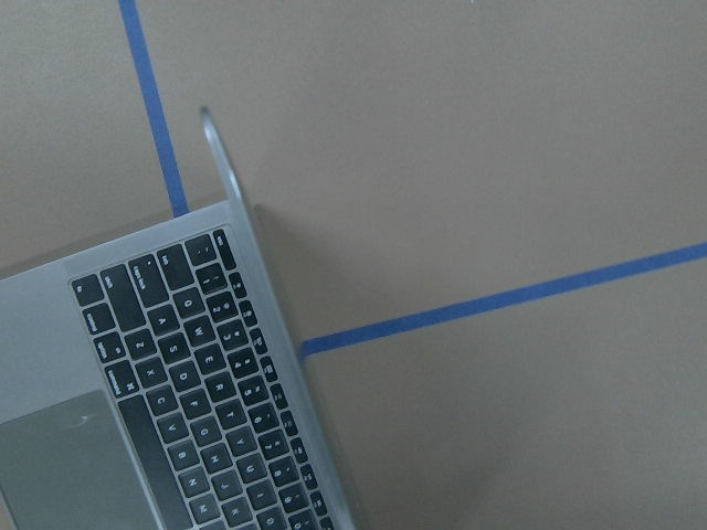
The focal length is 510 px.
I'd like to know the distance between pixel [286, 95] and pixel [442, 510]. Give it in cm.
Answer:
29.6 centimetres
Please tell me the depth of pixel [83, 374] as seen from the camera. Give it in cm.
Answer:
32.3 centimetres
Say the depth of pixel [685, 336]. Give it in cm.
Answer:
34.6 centimetres
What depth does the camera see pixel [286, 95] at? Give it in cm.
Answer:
32.9 centimetres
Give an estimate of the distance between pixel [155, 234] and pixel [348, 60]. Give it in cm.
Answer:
16.6 centimetres
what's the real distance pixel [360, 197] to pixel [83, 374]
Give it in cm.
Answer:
20.9 centimetres
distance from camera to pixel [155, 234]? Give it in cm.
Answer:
32.4 centimetres
